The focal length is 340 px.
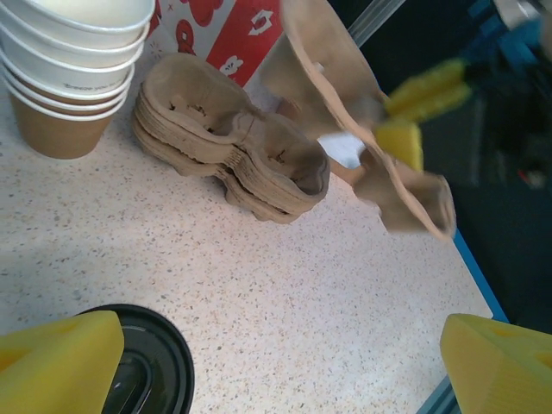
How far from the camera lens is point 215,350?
324 mm

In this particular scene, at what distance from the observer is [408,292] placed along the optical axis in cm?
52.4

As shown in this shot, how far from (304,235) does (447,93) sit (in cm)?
26.4

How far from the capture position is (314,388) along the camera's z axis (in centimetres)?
36.5

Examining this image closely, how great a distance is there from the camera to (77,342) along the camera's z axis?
0.245ft

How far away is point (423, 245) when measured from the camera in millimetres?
606

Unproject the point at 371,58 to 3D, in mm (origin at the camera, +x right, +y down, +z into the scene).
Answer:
(232, -361, 812)

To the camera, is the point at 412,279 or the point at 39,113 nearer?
the point at 39,113

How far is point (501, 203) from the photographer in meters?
0.657

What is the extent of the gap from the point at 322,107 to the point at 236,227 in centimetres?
22.4

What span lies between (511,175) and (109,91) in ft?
0.906

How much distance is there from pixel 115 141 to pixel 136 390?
0.877 ft

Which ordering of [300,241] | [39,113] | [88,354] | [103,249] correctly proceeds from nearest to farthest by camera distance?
[88,354] → [39,113] → [103,249] → [300,241]

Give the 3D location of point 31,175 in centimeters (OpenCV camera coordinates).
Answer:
(-22.0, -2.8, 29.9)

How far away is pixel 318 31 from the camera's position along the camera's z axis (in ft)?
0.810

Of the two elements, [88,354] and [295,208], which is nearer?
[88,354]

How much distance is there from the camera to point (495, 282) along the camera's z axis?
2.255 ft

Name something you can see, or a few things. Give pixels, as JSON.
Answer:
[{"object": "lifted carrier", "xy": [332, 78]}]
